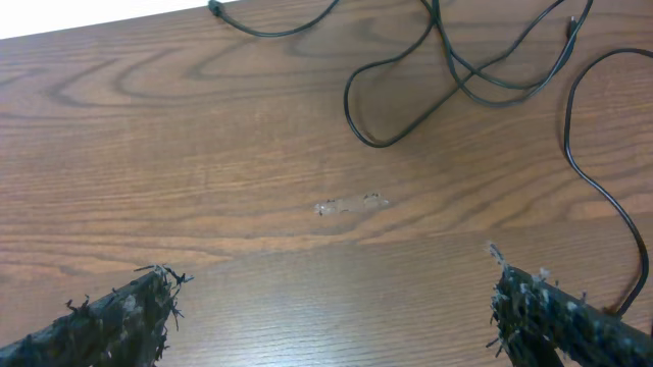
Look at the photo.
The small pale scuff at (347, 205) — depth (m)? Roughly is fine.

0.37 m

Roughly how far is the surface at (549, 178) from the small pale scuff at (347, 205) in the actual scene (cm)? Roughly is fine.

22 cm

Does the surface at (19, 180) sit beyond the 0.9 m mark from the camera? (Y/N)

N

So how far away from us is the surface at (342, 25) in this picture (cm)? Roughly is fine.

43 cm

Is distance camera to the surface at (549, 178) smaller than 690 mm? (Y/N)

Y

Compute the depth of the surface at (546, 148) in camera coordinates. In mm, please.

369 mm

